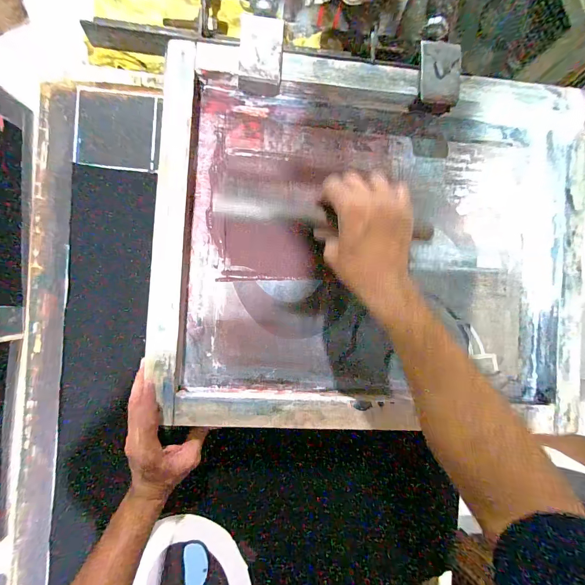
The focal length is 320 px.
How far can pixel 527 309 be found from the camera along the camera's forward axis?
1.596ft

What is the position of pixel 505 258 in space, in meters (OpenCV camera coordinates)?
(0.307, -0.048, 0.489)

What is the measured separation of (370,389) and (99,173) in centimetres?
45.6

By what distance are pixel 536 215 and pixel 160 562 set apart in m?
0.708

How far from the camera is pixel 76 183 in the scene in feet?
1.363

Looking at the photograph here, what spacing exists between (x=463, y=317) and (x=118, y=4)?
25.17 inches

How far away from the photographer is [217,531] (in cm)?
44.2

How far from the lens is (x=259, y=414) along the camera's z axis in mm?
388

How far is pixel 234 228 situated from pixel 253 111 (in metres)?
0.165

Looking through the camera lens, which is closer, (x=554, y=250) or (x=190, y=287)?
(x=190, y=287)

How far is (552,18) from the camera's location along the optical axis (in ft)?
2.692

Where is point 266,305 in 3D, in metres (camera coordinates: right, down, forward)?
(-0.036, 0.018, 0.434)

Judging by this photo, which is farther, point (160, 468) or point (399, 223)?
point (160, 468)

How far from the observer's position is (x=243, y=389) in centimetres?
41.4

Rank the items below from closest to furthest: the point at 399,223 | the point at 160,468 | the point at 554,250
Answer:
the point at 399,223 → the point at 160,468 → the point at 554,250

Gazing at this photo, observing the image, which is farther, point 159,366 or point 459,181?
point 459,181

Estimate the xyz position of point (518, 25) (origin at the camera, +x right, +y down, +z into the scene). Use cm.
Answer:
(58.0, -68.8, 89.4)

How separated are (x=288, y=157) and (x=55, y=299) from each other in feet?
1.196

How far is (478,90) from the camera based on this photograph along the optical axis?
1.502 ft

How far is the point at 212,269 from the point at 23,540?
0.438 meters

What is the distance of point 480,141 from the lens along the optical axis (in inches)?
19.32

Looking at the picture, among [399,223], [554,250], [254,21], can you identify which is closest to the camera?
[399,223]

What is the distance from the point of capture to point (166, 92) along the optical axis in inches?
15.53
